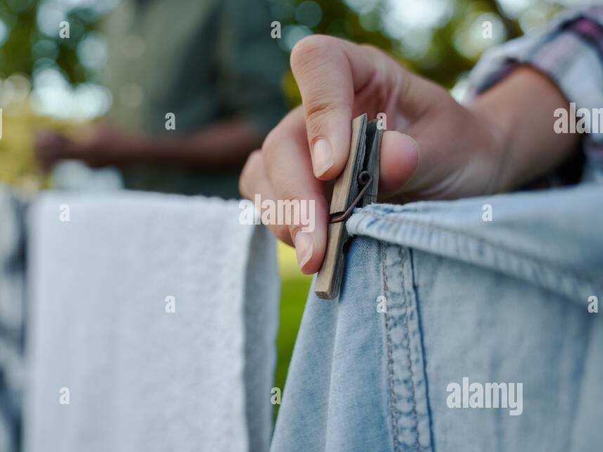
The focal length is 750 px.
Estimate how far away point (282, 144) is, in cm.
33.9
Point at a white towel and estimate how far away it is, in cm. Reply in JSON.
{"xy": [146, 358], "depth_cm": 46.7}
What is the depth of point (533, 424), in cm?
25.9
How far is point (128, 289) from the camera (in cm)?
49.4
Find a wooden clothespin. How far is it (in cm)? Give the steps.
Pixel: (350, 199)
Endpoints: (322, 296), (372, 120)
Size in pixels = sqrt((372 - 322)^2 + (296 - 120)^2) = 183 px
Real size: about 7.3 cm
Distance from the camera = focal length * real size / size in pixels = 750 * 7.3 / 183 = 29.9 cm
